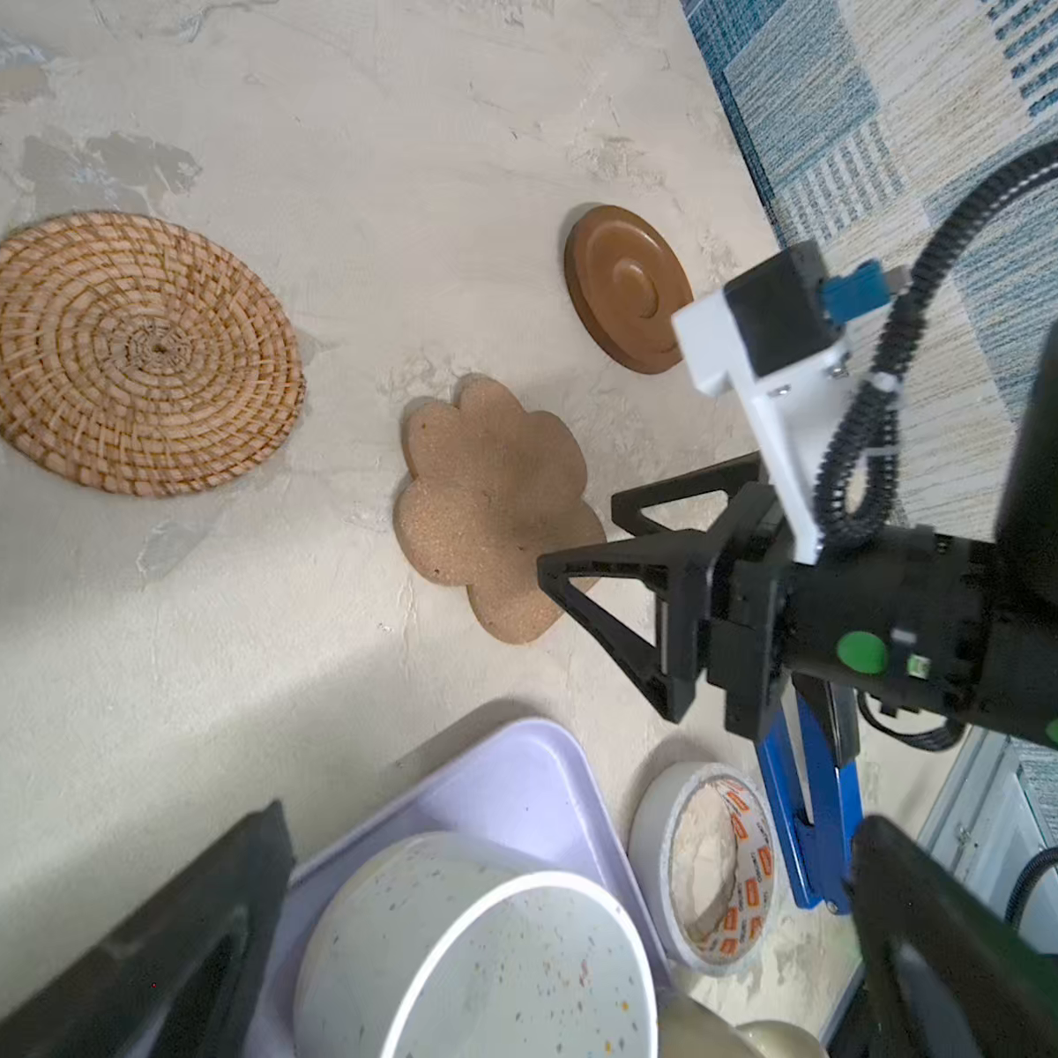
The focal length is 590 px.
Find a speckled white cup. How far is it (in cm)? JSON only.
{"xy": [480, 953], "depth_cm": 23.6}
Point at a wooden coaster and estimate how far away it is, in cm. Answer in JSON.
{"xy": [491, 504], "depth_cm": 30.0}
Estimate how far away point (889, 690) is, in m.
0.194
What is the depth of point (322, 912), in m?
0.217
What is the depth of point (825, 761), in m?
0.342
